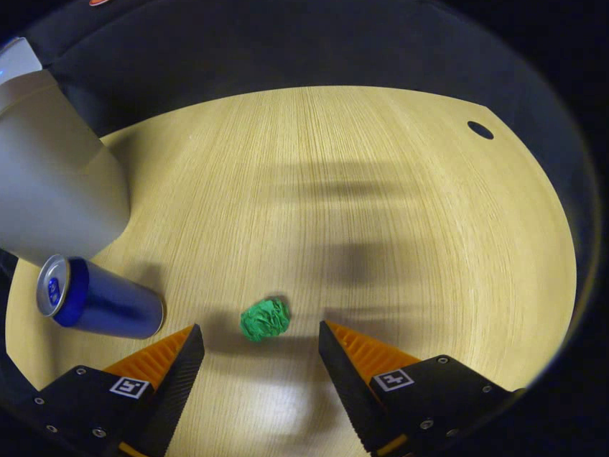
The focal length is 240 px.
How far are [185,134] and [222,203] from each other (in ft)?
0.667

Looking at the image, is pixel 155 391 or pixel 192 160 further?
pixel 192 160

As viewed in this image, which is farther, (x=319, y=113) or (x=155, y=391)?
(x=319, y=113)

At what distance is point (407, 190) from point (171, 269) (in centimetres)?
28.2

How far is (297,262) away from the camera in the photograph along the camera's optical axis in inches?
8.48

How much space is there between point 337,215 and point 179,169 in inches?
9.22

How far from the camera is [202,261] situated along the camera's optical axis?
0.727 feet

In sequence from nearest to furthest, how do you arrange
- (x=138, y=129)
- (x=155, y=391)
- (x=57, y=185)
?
(x=155, y=391)
(x=57, y=185)
(x=138, y=129)

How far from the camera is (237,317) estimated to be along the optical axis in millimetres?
193

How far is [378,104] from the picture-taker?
0.319 metres

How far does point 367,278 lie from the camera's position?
202 mm

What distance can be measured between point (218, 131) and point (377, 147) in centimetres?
23.9

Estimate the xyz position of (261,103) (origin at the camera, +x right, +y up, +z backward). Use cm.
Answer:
(-6.3, 24.7, -34.4)

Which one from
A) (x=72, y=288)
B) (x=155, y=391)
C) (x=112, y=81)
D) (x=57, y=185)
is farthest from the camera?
(x=112, y=81)

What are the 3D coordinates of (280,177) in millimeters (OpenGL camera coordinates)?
(-26, 68, -262)

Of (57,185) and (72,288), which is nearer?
(72,288)

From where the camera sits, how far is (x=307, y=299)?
0.199 meters

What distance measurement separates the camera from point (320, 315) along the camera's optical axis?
0.628 ft

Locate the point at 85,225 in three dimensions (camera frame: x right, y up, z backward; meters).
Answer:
(-0.272, 0.005, -0.193)

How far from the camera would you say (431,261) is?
0.669 feet

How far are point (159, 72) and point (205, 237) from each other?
1.229 ft

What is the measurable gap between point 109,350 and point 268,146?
0.371 meters

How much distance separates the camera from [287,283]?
20.7 cm
